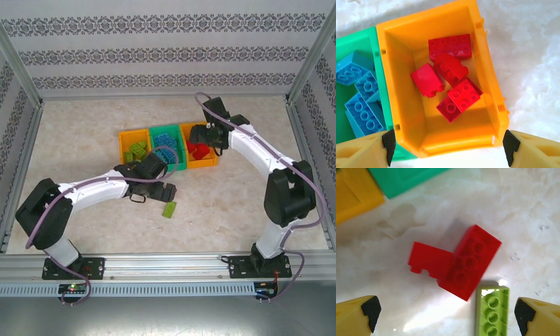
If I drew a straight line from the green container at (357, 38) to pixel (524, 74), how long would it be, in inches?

Best guess: 9.2 inches.

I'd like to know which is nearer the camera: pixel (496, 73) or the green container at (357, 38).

the green container at (357, 38)

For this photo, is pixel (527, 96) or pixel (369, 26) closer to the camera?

Pixel (527, 96) is nearer the lens.

